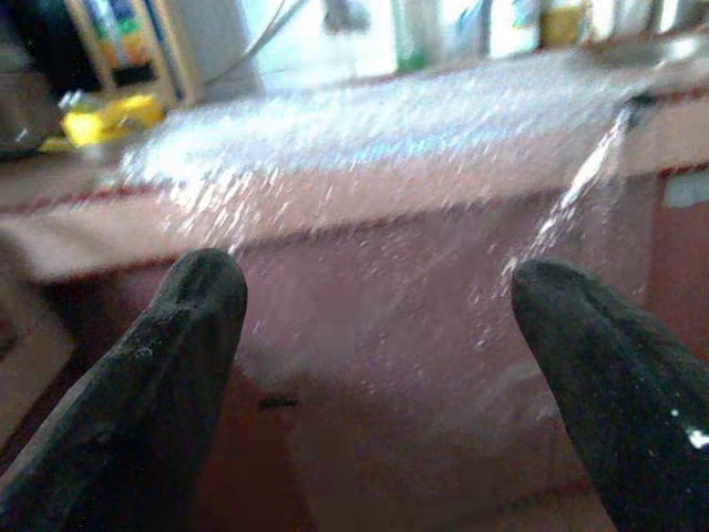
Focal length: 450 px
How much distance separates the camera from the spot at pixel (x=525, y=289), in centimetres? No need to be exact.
Maybe 10 cm.

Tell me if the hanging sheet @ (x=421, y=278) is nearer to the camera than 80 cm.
yes

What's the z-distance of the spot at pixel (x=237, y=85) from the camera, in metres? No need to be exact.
I'd estimate 0.87 m.

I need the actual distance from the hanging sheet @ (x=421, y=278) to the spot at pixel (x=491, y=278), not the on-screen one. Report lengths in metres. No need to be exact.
It comes to 0.08 m.

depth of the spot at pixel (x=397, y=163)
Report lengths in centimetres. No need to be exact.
Around 40 cm.

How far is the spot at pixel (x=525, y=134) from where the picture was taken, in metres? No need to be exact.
0.39 m, roughly.

